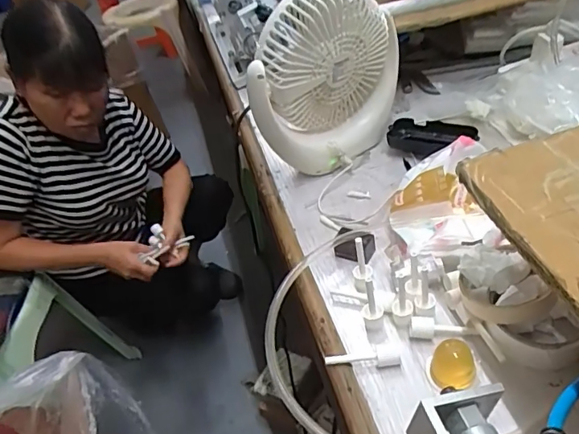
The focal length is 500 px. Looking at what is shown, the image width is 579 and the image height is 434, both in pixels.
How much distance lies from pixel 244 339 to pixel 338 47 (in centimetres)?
98.0

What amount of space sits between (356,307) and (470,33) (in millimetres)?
550

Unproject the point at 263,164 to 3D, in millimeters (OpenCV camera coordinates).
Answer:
(-34, -71, 688)

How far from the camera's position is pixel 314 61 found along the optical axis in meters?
0.553

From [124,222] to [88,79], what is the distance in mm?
391

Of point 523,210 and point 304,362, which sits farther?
point 304,362

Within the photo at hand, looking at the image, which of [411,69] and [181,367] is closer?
[411,69]

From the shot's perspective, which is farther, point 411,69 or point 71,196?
point 71,196

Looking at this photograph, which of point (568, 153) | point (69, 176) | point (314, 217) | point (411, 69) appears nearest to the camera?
point (568, 153)

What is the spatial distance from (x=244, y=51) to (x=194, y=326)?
31.30 inches

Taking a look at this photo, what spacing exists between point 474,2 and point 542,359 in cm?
50.5

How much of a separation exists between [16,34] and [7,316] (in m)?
0.479

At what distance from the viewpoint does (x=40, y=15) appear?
2.755 feet

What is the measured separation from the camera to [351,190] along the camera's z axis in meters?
0.607

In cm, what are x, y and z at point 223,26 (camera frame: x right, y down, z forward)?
(-12.8, -37.5, 101.1)

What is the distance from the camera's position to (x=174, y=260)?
3.541ft

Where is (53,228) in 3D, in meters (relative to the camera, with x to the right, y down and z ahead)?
(-0.486, 0.025, 1.097)

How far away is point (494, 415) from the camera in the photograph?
36.4 cm

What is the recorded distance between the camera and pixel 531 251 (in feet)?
0.992

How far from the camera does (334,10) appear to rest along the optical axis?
519mm

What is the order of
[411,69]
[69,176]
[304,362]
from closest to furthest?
[411,69] → [69,176] → [304,362]

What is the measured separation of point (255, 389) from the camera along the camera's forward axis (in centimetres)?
115.8

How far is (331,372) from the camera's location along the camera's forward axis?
16.69 inches
